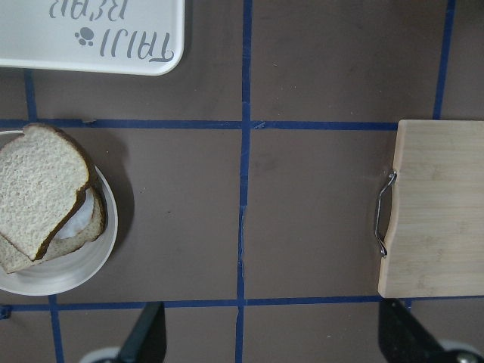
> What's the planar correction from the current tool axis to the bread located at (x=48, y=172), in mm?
Left 221 mm / up 44 mm
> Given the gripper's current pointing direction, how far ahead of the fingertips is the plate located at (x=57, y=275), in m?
0.265 m
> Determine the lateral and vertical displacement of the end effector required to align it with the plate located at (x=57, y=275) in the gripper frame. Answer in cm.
Left 24.2 cm / down 8.9 cm
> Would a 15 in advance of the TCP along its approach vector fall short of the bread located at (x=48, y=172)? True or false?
False
